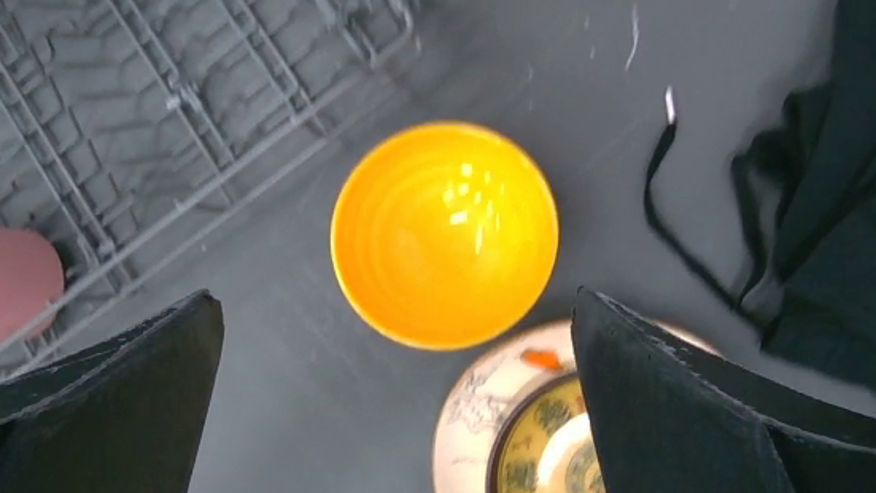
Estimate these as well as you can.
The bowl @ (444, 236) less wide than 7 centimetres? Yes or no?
no

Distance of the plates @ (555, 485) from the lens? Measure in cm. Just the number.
37.8

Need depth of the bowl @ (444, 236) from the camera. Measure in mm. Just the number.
384

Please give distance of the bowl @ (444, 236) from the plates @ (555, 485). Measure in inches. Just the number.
6.6

